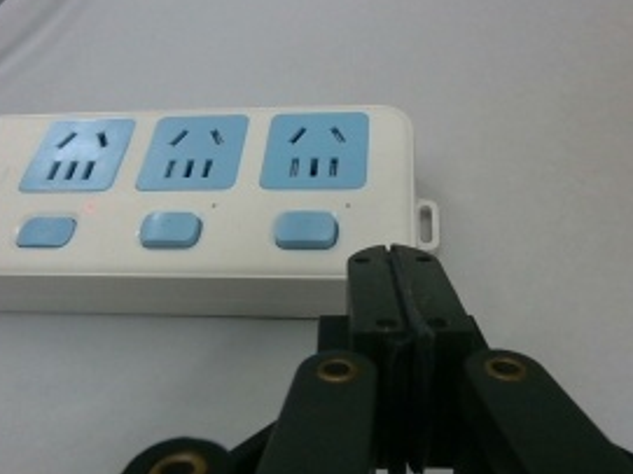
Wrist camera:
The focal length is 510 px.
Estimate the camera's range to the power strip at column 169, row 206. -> 0.165 m.
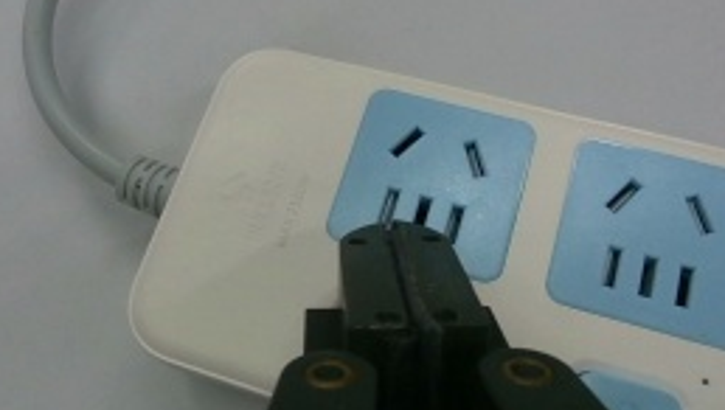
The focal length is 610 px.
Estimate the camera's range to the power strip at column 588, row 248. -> 0.113 m.
